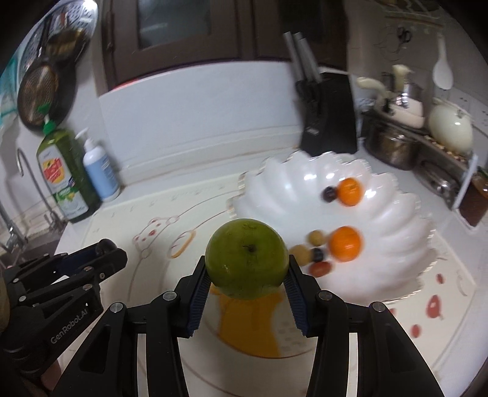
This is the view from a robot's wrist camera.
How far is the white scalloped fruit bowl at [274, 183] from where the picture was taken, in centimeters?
30.5cm.
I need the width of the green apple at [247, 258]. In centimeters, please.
4.5cm.
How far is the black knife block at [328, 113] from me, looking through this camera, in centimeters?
36.6cm.
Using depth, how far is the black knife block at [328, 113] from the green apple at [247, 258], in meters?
0.417m.
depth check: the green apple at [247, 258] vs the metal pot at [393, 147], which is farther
The metal pot.
